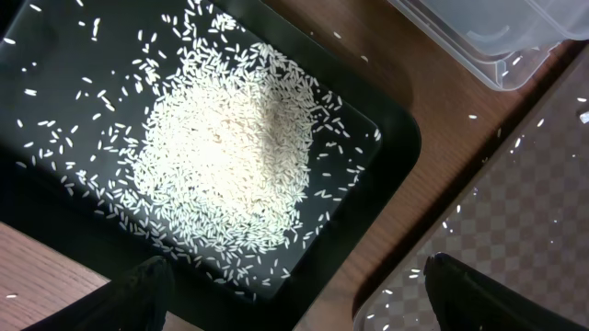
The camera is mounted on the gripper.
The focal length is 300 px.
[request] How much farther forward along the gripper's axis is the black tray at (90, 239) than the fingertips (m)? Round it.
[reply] around 0.08 meters
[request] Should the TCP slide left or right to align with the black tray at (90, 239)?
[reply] left
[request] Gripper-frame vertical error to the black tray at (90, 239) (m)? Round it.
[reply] 0.06 meters down
